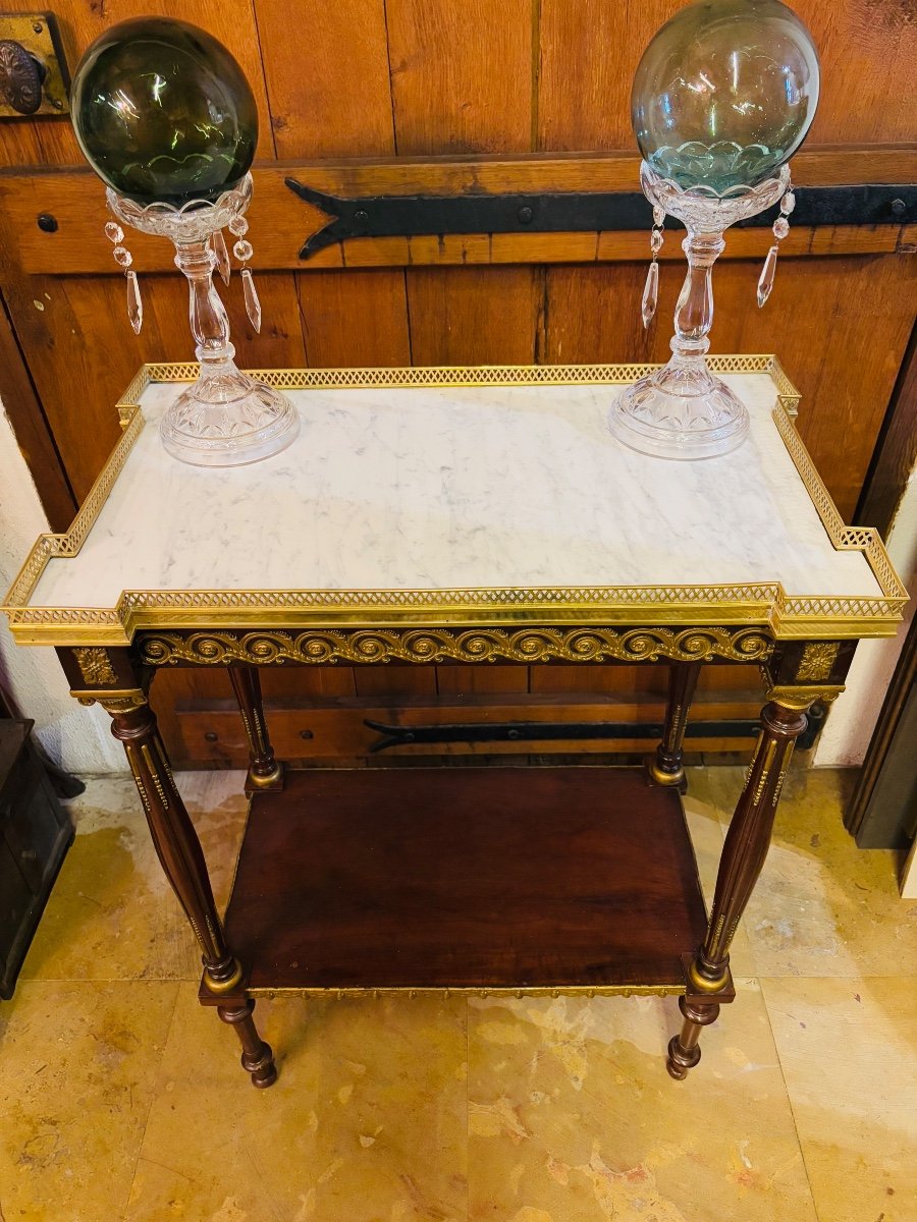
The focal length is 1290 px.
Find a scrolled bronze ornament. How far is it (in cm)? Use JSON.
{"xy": [446, 647], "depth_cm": 90.2}
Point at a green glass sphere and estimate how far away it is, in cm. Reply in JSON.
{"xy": [164, 112], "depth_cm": 87.6}
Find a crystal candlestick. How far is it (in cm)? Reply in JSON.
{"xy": [687, 377], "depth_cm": 101.9}
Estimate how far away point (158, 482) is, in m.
1.00
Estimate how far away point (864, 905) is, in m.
1.35
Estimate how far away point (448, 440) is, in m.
1.03
